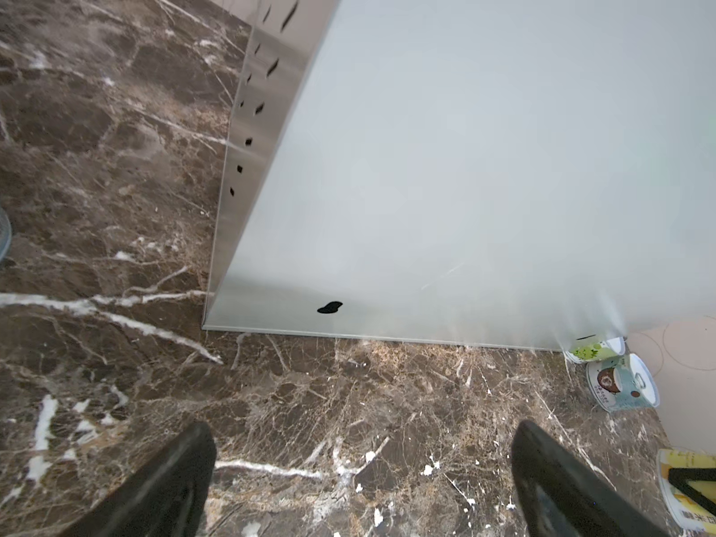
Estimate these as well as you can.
Operator: I wonder if pixel (269, 347) is further away from the camera than pixel (330, 165).
Robot: yes
Operator: What margin of depth does pixel (133, 161) have over pixel (532, 429)?
Robot: 164 millimeters
Operator: Say the depth of pixel (40, 404).
Robot: 169 millimeters
